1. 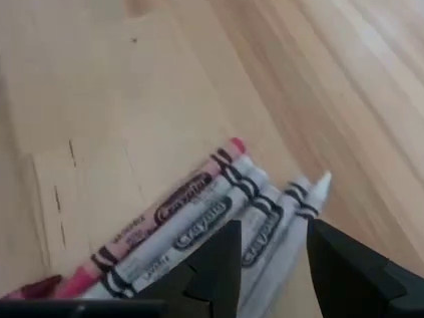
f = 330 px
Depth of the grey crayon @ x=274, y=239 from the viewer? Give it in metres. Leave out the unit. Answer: 0.130
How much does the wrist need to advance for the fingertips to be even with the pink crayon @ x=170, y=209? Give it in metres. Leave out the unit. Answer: 0.023
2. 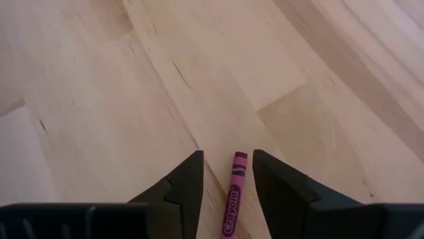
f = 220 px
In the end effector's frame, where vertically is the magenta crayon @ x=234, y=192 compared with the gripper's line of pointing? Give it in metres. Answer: down: 0.029
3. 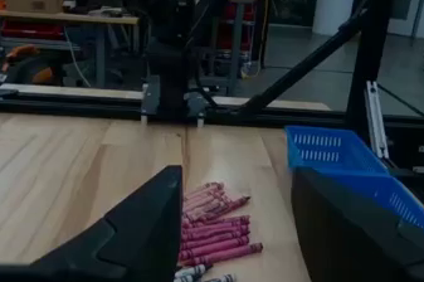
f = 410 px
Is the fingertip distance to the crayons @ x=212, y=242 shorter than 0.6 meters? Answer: Yes
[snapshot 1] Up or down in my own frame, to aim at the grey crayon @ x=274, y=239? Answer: down
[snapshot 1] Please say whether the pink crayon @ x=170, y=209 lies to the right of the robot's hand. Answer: No
